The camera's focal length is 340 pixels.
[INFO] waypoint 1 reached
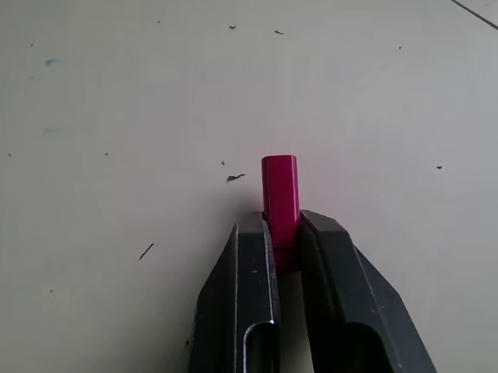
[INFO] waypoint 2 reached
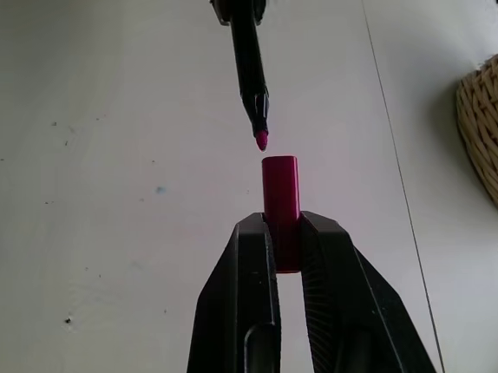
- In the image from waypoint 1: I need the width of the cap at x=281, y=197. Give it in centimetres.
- ~1.0 cm
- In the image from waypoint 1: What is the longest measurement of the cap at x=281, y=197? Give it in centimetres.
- ~3.3 cm
